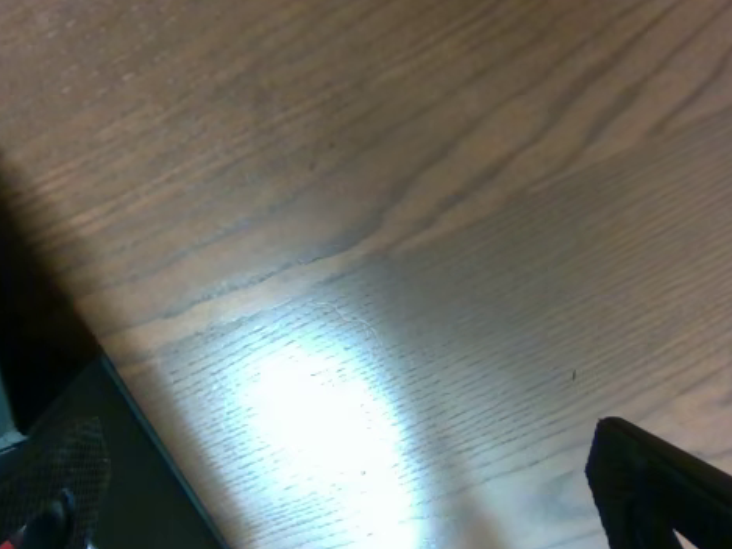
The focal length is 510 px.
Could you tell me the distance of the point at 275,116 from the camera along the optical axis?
0.24 meters

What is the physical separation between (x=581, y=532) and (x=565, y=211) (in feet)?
0.72

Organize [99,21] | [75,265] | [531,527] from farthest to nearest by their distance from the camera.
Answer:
1. [531,527]
2. [75,265]
3. [99,21]

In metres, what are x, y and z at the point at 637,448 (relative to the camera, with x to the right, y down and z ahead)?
(0.044, 0.028, 0.084)

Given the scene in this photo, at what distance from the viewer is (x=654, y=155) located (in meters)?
0.27

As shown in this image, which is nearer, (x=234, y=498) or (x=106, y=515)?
(x=106, y=515)

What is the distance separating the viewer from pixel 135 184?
24.6 centimetres

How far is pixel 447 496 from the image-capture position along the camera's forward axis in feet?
1.06

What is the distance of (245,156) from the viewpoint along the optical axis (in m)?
0.25

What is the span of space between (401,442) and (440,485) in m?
0.04

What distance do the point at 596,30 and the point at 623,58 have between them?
0.02 meters

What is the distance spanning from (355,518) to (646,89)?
29.5 cm

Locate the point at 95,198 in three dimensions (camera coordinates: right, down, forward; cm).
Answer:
(-13.5, -3.8, 24.6)

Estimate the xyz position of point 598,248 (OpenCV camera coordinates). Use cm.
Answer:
(12.6, -1.4, 28.1)

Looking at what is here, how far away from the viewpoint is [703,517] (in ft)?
0.23

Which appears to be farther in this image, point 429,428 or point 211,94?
point 429,428

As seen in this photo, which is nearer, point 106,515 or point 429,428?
point 106,515

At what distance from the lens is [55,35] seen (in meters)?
0.22

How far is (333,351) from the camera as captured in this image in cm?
28.4

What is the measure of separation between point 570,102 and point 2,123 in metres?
0.28

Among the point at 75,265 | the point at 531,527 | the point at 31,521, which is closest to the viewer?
the point at 31,521

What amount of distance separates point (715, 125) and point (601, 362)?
0.14 metres

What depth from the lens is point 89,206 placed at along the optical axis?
0.810ft
